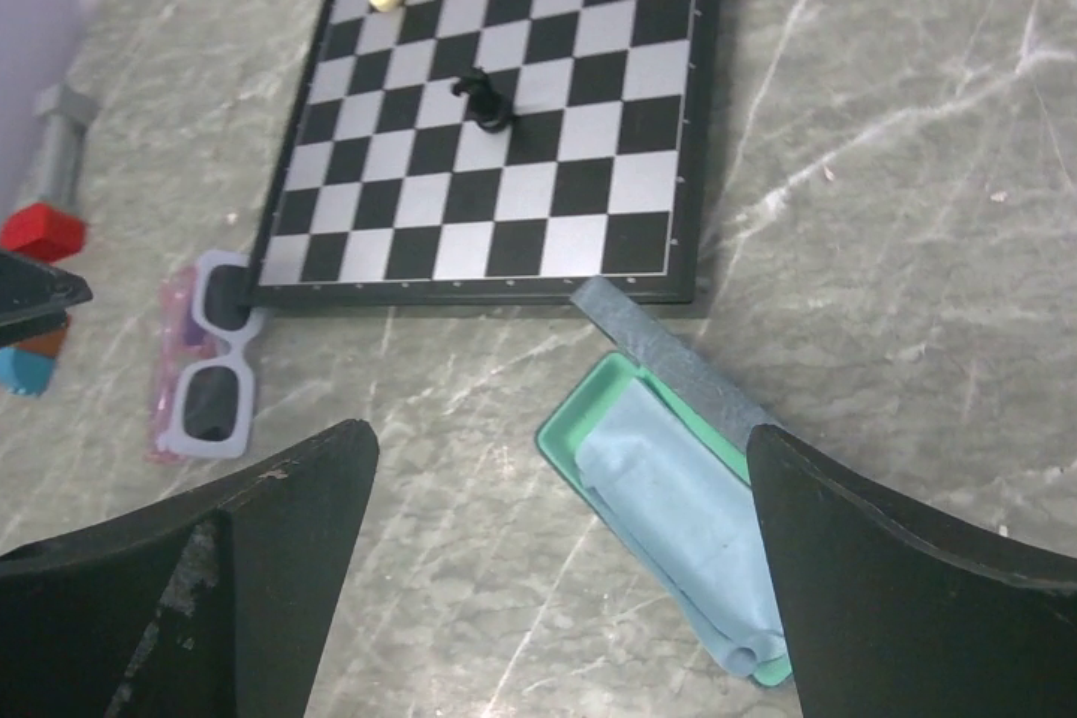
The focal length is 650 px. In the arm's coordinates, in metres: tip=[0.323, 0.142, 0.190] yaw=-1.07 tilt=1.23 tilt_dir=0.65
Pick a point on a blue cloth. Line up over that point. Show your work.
Blue cloth: pixel (669, 497)
Spot straight below the gripper: (715, 508)
Error right in the picture ≈ -0.023 m
Error up in the picture ≈ 0.007 m
Picture right, in the arm's axes = (cos(yaw), sin(yaw)) = (cos(-1.07), sin(-1.07)) = (0.480, -0.877)
Picture up, in the arm's axes = (-sin(yaw), cos(yaw)) = (0.877, 0.480)
Move = error right × picture right + error up × picture up = -0.023 × (0.480, -0.877) + 0.007 × (0.877, 0.480) = (-0.005, 0.024) m
New position = tip + move = (0.323, 0.142) + (-0.005, 0.024) = (0.318, 0.166) m
Length of the move = √((-0.005)² + 0.024²) = 0.025 m
Already lined up (within 0.02 m)? 0.025 ≥ 0.02, so no
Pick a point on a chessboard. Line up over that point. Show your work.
Chessboard: pixel (431, 210)
Spot straight below the gripper: (715, 508)
Error right in the picture ≈ -0.160 m
Error up in the picture ≈ 0.185 m
Picture right, in the arm's axes = (cos(yaw), sin(yaw)) = (cos(-1.07), sin(-1.07)) = (0.480, -0.877)
Picture up, in the arm's axes = (-sin(yaw), cos(yaw)) = (0.877, 0.480)
Move = error right × picture right + error up × picture up = -0.160 × (0.480, -0.877) + 0.185 × (0.877, 0.480) = (0.085, 0.229) m
New position = tip + move = (0.323, 0.142) + (0.085, 0.229) = (0.408, 0.371) m
Length of the move = √(0.085² + 0.229²) = 0.244 m
Already lined up (within 0.02 m)? 0.244 ≥ 0.02, so no
